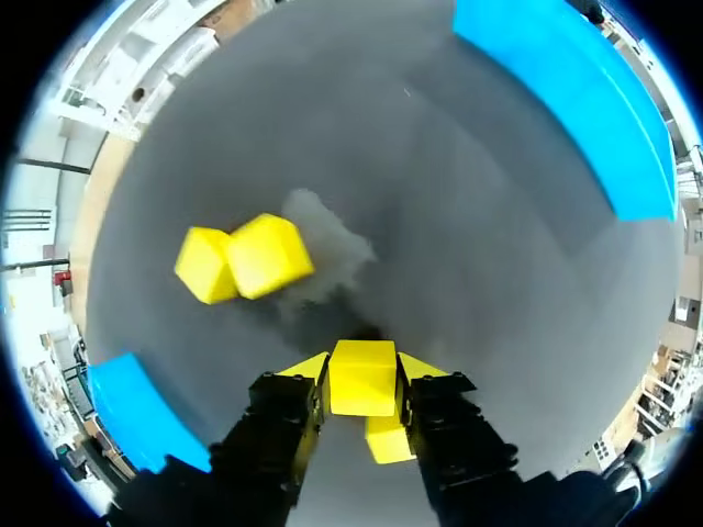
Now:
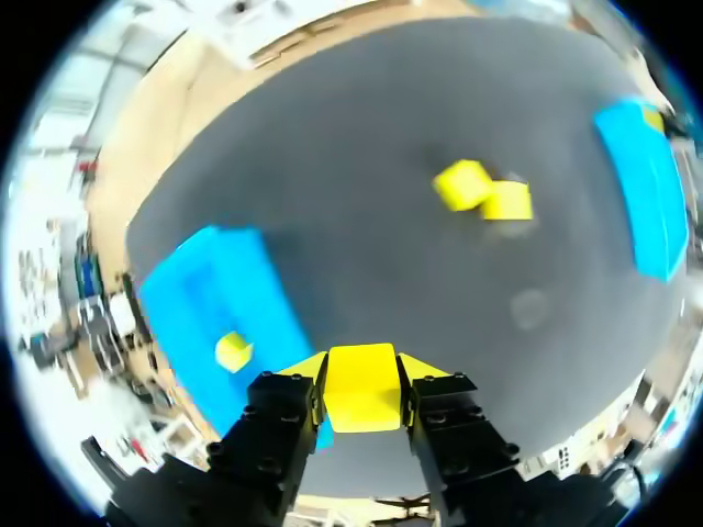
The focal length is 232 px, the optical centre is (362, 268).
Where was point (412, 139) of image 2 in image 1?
[175, 228]
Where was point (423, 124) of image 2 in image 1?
[181, 202]
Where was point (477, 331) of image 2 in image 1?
[335, 430]
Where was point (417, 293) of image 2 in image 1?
[241, 399]
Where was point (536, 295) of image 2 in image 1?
hidden
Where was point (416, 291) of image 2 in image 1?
[239, 397]
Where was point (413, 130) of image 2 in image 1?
[174, 215]
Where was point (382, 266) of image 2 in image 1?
[201, 375]
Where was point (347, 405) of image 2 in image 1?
moved
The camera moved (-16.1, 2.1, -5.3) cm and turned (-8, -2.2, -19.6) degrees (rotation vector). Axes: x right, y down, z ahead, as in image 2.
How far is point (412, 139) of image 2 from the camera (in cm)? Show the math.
Same point in image 1: (175, 228)
Lens distortion: too large to triangulate
Estimated depth ≈ 18.2 cm
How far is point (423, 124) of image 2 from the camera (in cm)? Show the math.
Same point in image 1: (181, 202)
Lens distortion: too large to triangulate
Estimated depth ≈ 17.7 cm
